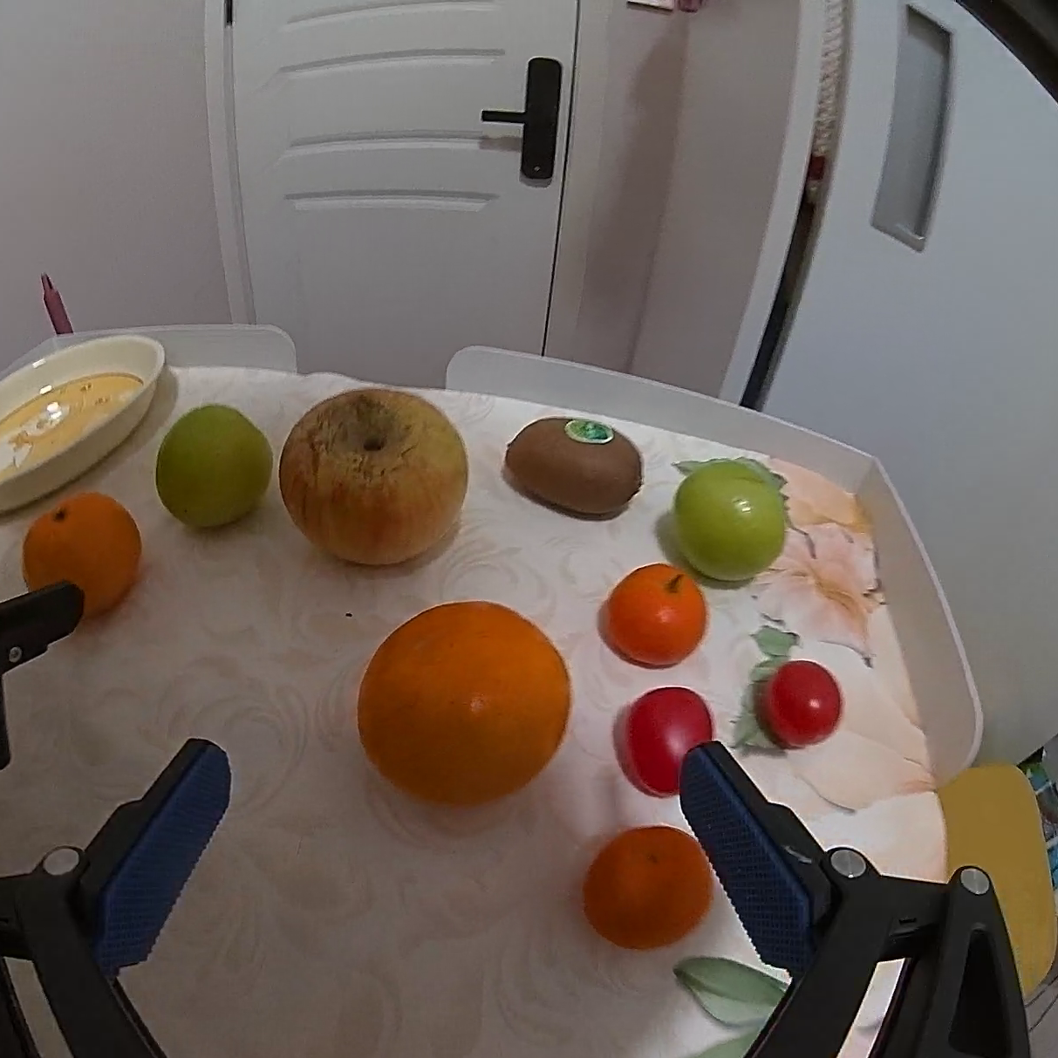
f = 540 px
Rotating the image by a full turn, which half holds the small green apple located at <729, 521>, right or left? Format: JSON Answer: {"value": "right"}
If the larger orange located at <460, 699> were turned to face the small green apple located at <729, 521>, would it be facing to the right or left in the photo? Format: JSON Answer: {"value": "right"}
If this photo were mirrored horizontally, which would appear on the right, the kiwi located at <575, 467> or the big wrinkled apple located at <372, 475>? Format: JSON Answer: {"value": "the big wrinkled apple"}
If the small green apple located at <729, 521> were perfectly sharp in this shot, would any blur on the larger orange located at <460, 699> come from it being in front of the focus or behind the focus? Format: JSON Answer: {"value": "in front of the focus"}
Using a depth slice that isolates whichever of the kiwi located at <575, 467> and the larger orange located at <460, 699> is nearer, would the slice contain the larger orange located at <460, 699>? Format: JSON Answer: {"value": "yes"}
